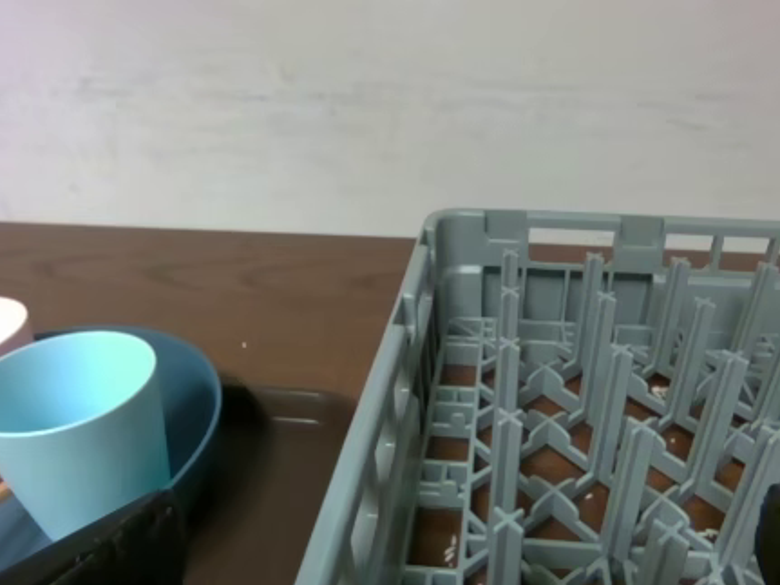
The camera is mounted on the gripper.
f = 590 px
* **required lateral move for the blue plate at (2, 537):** left
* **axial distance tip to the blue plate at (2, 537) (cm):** 14.3
